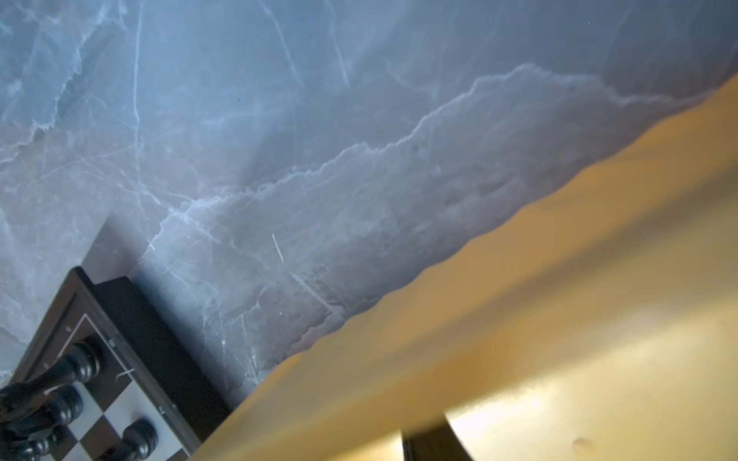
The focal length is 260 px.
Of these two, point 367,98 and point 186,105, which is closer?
point 367,98

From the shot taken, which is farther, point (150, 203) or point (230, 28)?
point (150, 203)

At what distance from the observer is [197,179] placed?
0.111 metres

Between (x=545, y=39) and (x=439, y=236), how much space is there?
0.190 feet

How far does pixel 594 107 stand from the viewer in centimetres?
6.9

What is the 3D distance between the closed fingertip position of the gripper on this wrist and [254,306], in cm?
5.3

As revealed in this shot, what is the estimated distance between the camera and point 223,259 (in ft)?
0.376

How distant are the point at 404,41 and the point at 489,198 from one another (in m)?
0.052

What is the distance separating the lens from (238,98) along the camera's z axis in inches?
3.87

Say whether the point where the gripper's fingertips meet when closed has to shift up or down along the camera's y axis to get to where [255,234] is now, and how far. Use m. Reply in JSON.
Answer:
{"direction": "up", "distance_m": 0.046}

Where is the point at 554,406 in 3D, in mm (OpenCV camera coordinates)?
(61, 54, 82)

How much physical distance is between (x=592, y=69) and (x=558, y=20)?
1.5 cm

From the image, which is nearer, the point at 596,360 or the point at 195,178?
the point at 596,360

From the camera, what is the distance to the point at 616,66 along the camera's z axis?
0.217ft

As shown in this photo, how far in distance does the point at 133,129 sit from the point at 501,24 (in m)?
0.148

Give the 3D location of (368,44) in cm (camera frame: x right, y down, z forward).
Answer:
(0.2, -5.3, 8.2)

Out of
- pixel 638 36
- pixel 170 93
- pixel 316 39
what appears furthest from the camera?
pixel 170 93

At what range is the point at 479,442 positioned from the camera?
91 millimetres

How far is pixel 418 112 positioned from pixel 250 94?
0.205 feet

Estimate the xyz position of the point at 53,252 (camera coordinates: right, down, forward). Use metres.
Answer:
(-0.178, 0.015, 0.149)

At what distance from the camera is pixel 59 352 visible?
0.129m

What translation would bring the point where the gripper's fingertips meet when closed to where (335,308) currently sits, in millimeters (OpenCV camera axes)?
(-9, -19, 8)

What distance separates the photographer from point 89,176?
5.09 inches

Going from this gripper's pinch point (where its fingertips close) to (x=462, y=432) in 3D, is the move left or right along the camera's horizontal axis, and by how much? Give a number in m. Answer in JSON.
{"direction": "right", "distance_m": 0.037}

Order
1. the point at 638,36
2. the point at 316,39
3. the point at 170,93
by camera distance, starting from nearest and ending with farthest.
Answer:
the point at 638,36 → the point at 316,39 → the point at 170,93

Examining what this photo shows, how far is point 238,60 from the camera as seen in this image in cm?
9.6

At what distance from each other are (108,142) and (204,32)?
0.071m
